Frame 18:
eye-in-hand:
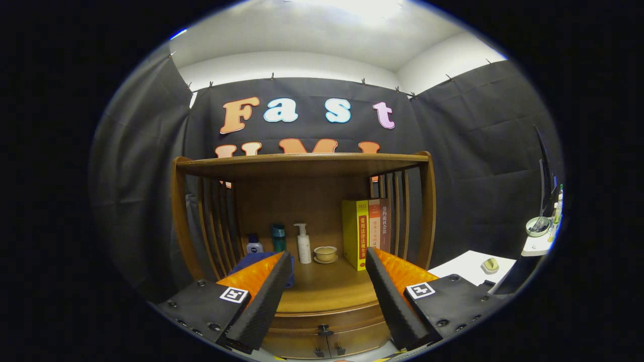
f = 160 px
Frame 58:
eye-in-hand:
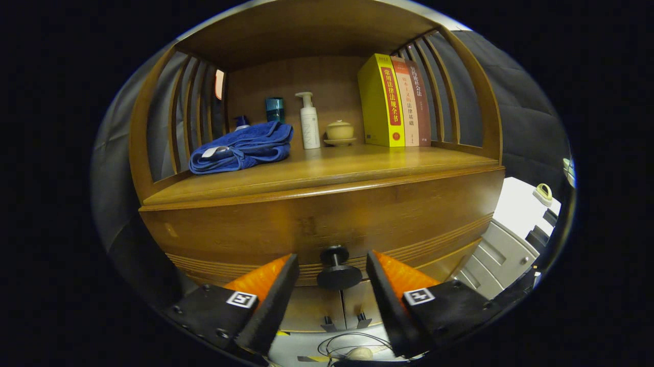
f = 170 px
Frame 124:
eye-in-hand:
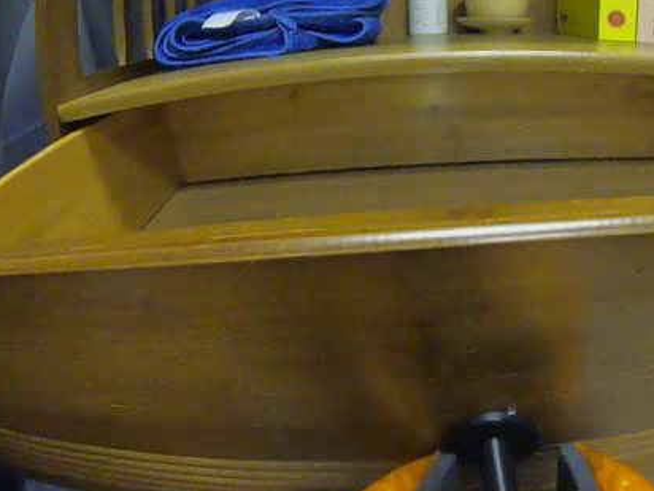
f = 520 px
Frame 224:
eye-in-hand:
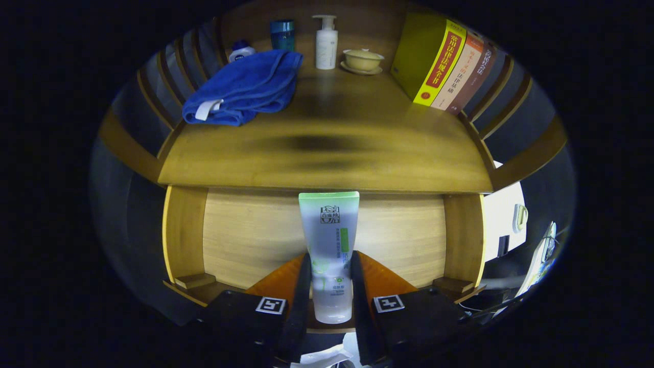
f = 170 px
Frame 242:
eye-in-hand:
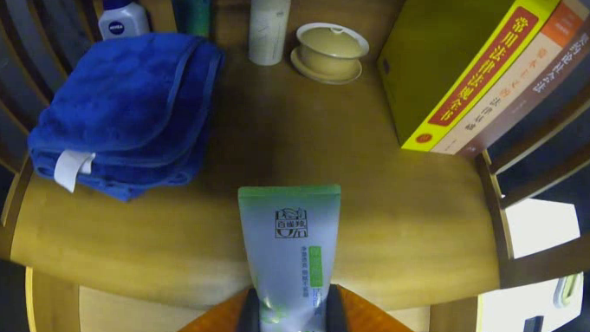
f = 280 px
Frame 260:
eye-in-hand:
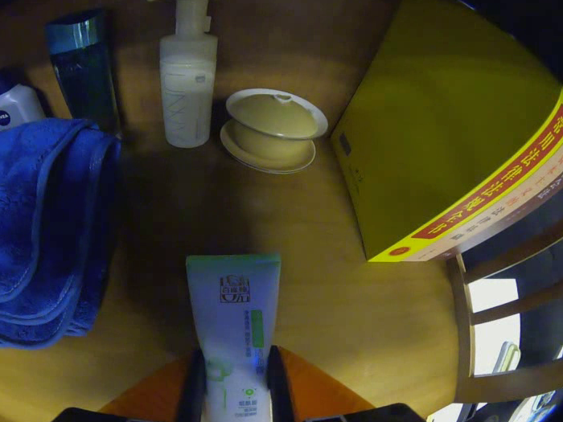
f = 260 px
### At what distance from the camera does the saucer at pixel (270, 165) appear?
25.5 cm

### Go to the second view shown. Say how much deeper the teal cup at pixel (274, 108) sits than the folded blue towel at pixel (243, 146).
17.5 cm

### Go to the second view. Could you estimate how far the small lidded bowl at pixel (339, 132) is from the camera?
42.9 cm

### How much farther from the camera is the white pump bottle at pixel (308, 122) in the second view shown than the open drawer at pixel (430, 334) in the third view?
32.2 cm

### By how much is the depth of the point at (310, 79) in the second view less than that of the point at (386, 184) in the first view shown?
17.1 cm

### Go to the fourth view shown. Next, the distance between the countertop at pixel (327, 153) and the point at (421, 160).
13.7 cm

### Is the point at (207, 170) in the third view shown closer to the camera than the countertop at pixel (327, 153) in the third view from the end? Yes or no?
no

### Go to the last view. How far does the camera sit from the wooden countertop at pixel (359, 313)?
20.7 cm

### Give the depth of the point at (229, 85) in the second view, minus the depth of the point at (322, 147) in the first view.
-80.7 cm

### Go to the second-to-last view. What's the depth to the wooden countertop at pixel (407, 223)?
28.2 cm

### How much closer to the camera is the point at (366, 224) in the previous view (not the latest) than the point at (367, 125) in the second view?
17.9 cm

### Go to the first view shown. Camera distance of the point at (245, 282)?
7.8 cm

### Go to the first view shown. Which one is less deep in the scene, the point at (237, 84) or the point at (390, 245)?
the point at (390, 245)

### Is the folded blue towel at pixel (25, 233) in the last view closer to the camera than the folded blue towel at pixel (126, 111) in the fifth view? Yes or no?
yes

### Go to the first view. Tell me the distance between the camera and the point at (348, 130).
129.2 cm

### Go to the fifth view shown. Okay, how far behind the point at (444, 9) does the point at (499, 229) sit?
5.7 cm

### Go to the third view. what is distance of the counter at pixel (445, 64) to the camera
29.8 cm

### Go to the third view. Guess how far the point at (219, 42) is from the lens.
41.5 cm

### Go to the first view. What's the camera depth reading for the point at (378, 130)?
139.3 cm

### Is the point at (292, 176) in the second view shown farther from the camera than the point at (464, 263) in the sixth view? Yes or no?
no

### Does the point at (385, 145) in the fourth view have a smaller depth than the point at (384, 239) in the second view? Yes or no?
no

